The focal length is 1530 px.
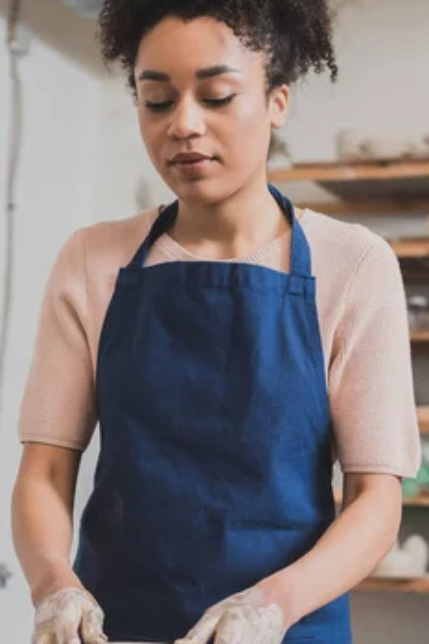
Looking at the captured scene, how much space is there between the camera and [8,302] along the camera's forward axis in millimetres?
4791

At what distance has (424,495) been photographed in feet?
14.7

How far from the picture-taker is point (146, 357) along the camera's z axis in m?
1.86

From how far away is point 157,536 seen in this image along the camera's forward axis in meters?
1.80

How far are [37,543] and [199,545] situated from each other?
19cm

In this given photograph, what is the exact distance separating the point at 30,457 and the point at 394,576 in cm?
277

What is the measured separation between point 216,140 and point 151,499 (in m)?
0.43

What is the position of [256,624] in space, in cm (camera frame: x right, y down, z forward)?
(4, 30, 152)

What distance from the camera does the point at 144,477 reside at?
182cm

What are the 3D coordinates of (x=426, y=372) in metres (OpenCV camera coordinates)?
(0.68, 0.16, 4.93)

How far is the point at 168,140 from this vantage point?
5.77 feet

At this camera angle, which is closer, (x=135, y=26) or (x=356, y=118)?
(x=135, y=26)

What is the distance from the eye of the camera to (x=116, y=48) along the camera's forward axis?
1.90 m

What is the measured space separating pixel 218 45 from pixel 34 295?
3.31 m

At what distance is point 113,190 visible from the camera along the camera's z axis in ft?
17.8

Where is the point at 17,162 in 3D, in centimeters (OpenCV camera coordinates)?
(-62, -50, 488)

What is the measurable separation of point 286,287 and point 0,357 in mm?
2991

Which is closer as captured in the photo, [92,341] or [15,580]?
[92,341]

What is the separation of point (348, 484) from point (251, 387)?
0.54 feet

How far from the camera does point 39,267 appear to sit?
5.05 meters

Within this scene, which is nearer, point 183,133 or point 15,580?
point 183,133
